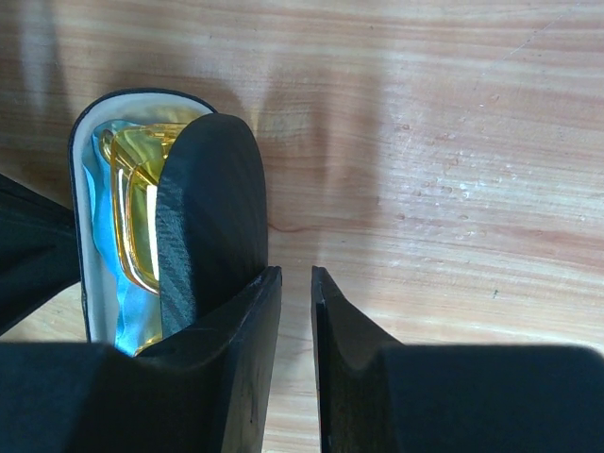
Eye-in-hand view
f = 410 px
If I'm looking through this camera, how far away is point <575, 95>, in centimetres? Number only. 14.2
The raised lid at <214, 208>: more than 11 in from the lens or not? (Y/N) N
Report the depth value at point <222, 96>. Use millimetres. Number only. 157
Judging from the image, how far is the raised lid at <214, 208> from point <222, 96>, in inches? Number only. 2.3
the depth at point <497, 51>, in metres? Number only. 0.140
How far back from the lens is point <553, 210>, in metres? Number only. 0.161
